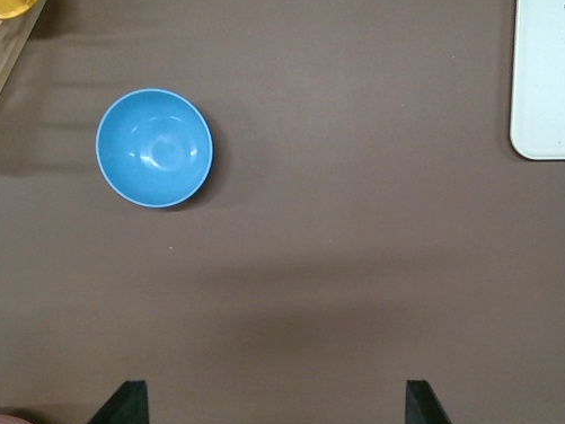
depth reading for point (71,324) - 0.583 metres
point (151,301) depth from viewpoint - 0.573 metres
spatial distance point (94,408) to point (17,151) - 0.351 metres
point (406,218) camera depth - 0.544 metres
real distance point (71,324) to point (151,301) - 0.112 metres
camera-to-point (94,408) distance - 0.592 metres
